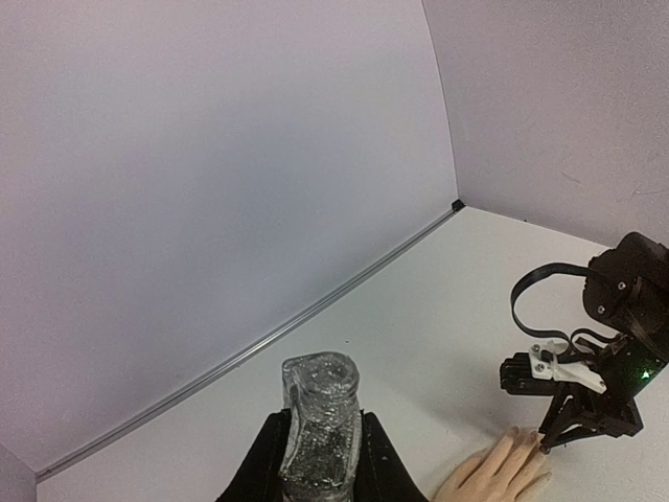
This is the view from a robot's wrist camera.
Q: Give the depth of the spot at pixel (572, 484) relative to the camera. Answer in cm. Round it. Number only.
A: 25
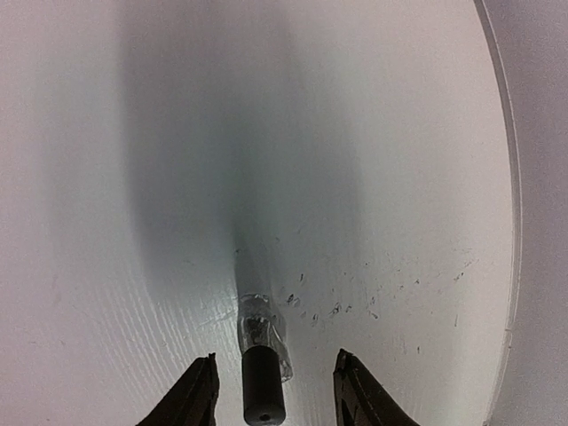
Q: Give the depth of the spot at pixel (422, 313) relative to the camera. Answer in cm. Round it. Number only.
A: 16
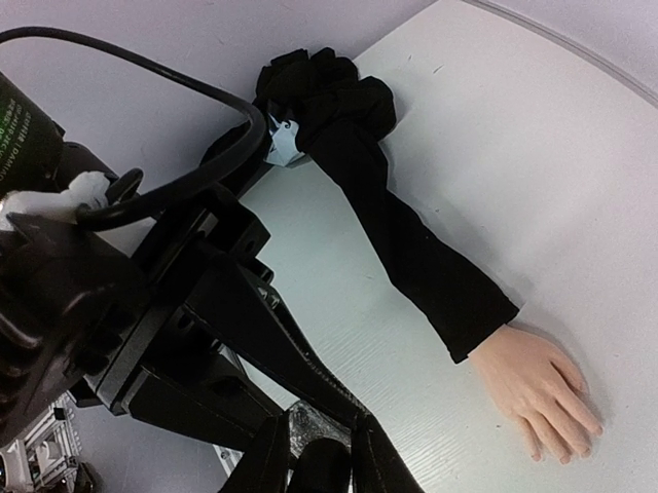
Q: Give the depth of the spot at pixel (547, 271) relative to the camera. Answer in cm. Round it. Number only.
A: 34
